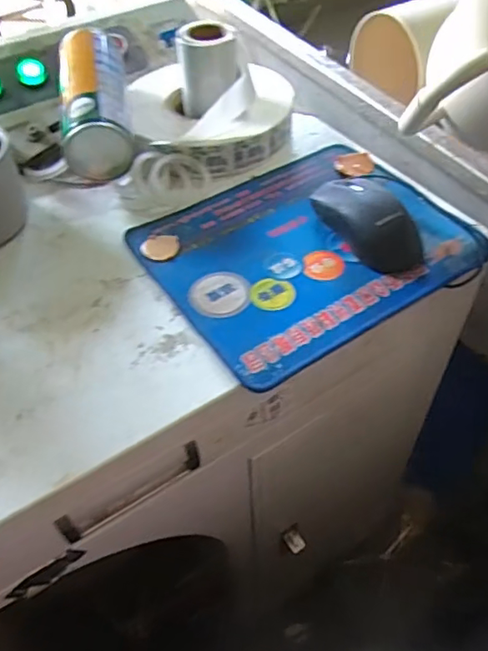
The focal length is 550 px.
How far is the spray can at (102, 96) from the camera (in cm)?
54.7
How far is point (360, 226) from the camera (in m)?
0.46
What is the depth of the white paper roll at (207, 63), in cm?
56.2
